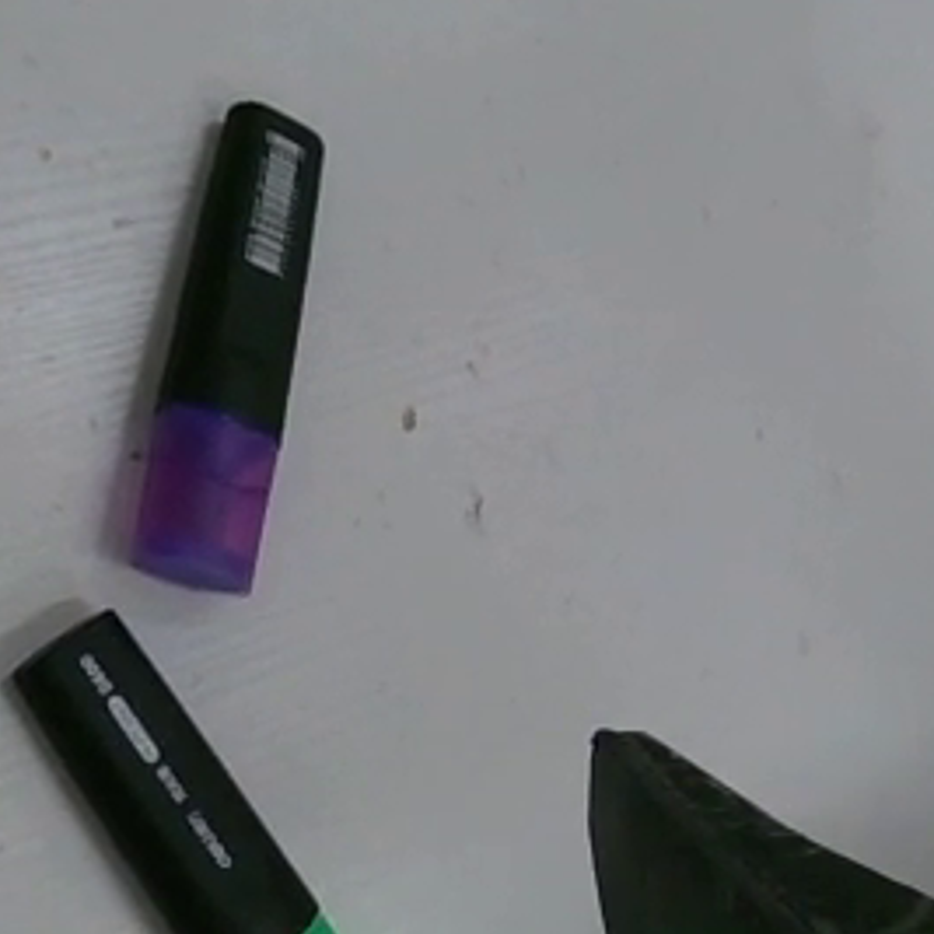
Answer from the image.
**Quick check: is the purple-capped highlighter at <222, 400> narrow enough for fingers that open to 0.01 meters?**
No

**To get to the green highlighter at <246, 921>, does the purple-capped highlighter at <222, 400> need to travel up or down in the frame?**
down

